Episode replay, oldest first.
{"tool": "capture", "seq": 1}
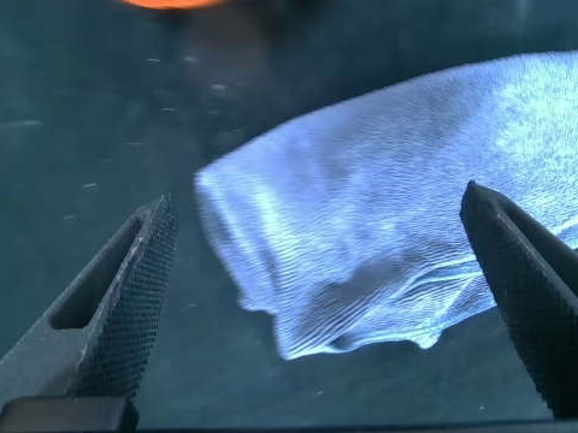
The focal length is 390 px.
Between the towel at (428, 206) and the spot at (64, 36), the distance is 14.1 cm.
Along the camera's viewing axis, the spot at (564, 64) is 14.4 cm out.
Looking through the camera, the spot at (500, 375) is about 23.3 cm away.
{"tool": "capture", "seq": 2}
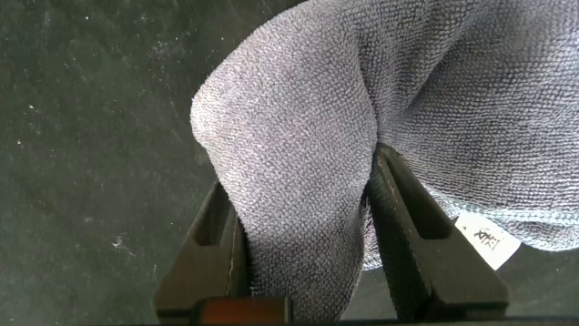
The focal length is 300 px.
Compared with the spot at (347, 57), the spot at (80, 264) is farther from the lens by 4.2 cm.
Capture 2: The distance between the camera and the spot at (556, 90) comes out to 8.8 cm.
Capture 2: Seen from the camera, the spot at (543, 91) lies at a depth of 9.0 cm.
